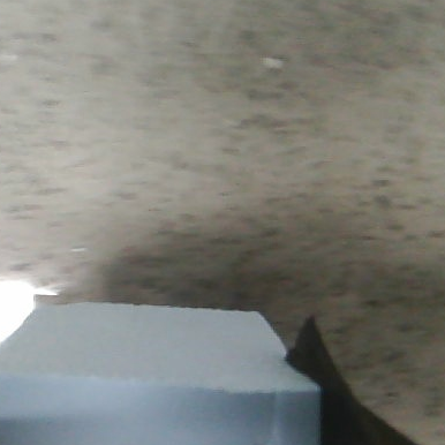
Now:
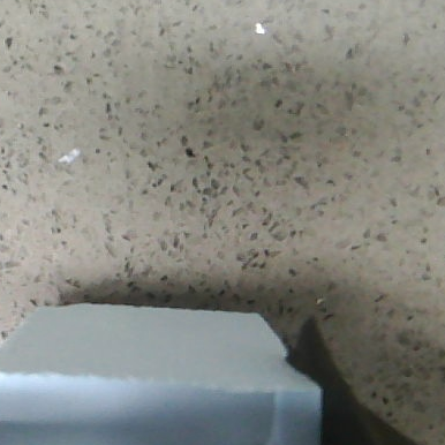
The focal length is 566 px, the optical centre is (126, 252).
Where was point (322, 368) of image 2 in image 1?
on the gripper
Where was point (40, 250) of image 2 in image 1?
out of view
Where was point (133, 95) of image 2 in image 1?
out of view
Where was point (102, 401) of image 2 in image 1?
moved
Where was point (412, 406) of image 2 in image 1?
hidden
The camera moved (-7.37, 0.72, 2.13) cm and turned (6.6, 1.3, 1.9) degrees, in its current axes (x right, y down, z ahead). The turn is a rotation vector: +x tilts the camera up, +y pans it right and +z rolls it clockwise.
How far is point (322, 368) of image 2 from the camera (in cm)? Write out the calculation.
In image 1: it moves with the camera, so can't triangulate
Depth by eye ≈ 10.2 cm
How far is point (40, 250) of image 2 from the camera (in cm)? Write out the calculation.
In image 1: out of view, so can't triangulate
Depth by eye ≈ 16.3 cm
